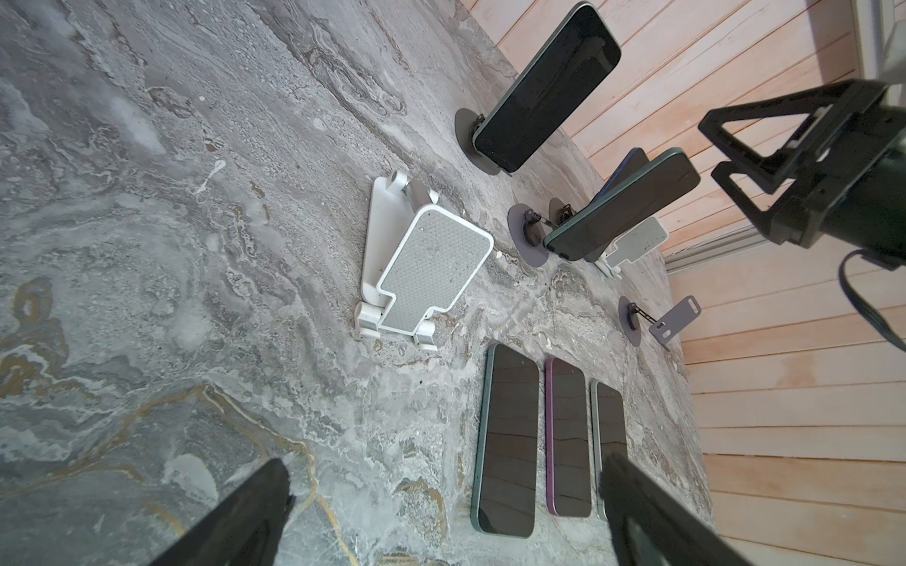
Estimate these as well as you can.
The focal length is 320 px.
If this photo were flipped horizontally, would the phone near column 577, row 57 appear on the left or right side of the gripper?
left
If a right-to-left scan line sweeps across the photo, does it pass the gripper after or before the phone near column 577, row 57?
after
